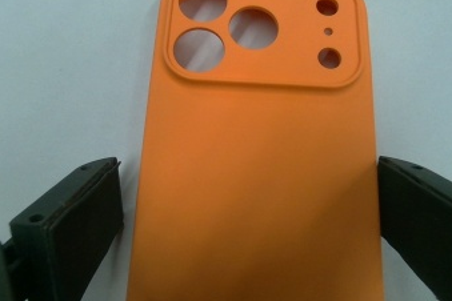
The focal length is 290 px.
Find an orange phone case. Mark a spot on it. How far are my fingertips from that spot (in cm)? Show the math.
Where the fingertips would meet: at (240, 172), depth ~ 11.4 cm
Orange phone case: at (258, 236), depth ~ 8.0 cm
Forward = object depth - fingertip depth = 8.0 - 11.4 = -3.4 cm
Right of the fingertips ~ 0.2 cm
Down from the fingertips ~ 1.6 cm
Straight-line distance = sqrt(forward**2 + right**2 + down**2) = sqrt((-3.4)**2 + 0.2**2 + 1.6**2) = 3.8 cm
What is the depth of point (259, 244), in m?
0.080
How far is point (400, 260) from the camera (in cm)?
9.4
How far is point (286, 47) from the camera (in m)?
0.100
